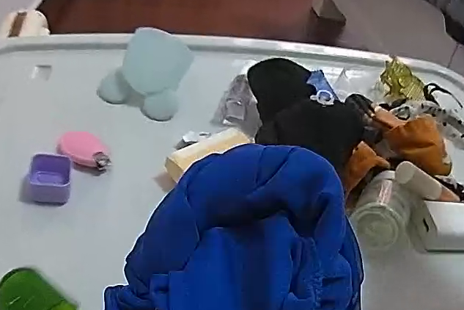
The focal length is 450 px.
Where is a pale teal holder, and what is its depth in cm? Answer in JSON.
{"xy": [149, 73], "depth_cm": 39.7}
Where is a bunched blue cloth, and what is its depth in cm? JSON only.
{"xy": [252, 267], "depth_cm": 10.7}
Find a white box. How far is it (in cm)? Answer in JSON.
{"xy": [450, 227], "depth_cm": 31.9}
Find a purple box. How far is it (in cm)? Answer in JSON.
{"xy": [48, 179], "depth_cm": 29.6}
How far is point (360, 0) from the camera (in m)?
1.241
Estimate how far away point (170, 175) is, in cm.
34.6
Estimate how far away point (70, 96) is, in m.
0.398
